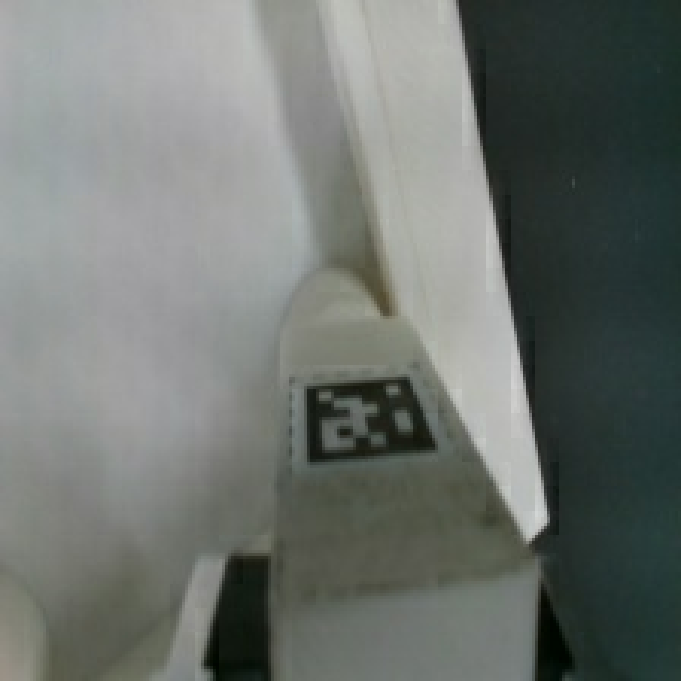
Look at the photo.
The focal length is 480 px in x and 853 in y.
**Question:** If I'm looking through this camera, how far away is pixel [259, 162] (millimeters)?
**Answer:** 137

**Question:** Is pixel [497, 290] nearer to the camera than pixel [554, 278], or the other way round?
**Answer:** pixel [497, 290]

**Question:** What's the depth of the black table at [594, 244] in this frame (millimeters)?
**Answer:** 161

